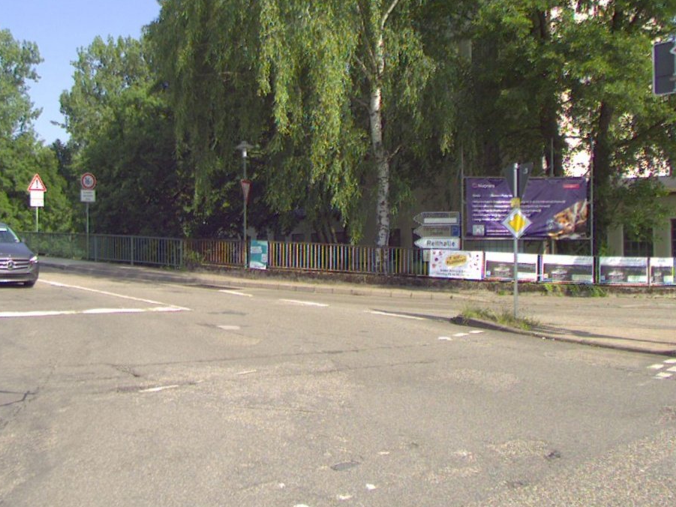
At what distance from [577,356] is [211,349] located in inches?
193

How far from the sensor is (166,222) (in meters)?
31.3

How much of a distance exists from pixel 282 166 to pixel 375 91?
3572mm

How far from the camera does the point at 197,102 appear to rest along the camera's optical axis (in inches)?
910

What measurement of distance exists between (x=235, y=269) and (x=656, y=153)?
41.9 feet

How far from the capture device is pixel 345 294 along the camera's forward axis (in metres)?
19.1

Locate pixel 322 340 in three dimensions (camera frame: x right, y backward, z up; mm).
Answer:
(-254, -10946, -1218)

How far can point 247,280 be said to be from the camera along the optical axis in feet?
68.7

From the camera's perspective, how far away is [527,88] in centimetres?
2046

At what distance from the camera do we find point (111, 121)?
1301 inches

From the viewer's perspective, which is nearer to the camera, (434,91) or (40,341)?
(40,341)

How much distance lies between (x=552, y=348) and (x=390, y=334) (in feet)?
7.44

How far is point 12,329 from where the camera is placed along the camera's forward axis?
10140mm

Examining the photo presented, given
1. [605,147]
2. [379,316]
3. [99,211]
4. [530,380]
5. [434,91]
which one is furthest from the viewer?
[99,211]

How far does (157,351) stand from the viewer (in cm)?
933

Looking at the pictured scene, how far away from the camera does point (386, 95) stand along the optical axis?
21.5 m

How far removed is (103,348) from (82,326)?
1775mm

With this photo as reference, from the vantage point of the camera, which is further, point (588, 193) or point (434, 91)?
point (588, 193)

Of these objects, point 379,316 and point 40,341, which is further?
point 379,316

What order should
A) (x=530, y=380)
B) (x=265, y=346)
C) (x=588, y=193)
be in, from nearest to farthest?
(x=530, y=380) < (x=265, y=346) < (x=588, y=193)

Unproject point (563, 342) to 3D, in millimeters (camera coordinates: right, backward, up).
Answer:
(3269, -12104, -1279)

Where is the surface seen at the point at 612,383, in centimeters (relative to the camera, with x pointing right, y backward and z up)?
(296, -907, -138)

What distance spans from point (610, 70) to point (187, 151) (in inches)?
575
